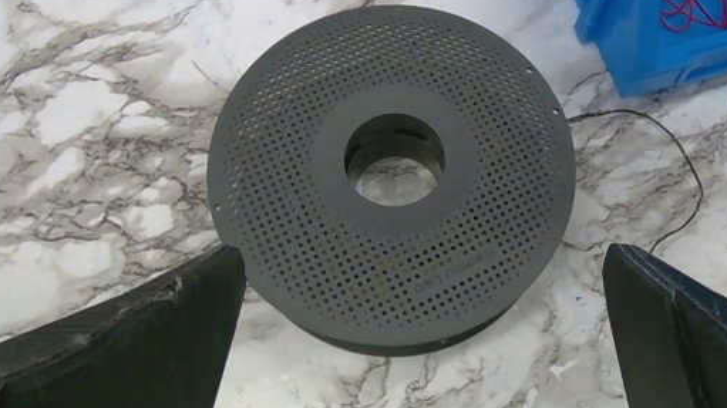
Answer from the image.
Tell me the width of the grey perforated spool at <394, 80> in the real world.
(1) 0.102 metres
(2) 0.196 metres
2
How much is the distance from the grey perforated spool at <394, 80> to the blue bin at <657, 58>?
(1) 0.165 metres
(2) 0.311 metres
1
